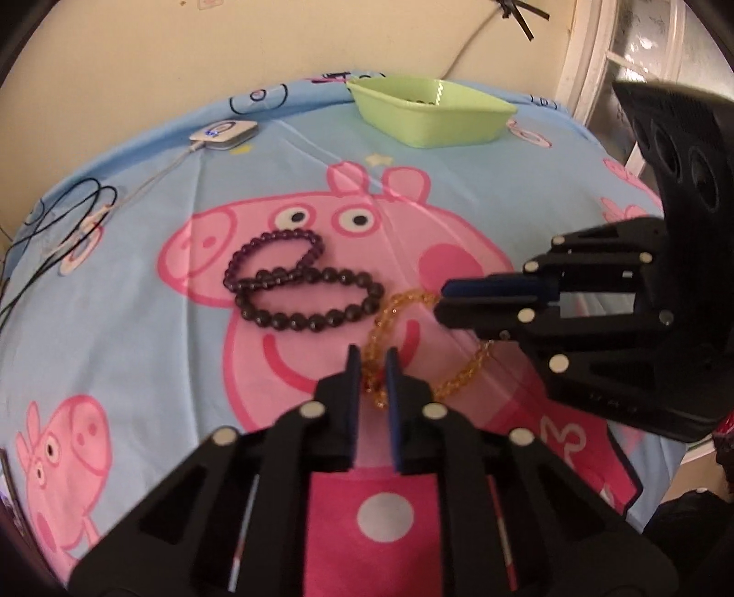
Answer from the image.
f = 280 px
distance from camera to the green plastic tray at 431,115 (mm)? 223 mm.
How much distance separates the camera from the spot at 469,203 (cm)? 20.8 cm.
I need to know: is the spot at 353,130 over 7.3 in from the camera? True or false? True.
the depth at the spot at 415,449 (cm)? 6.9 cm.
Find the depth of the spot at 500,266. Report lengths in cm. 16.8 cm.
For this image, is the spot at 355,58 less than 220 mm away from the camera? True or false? False.
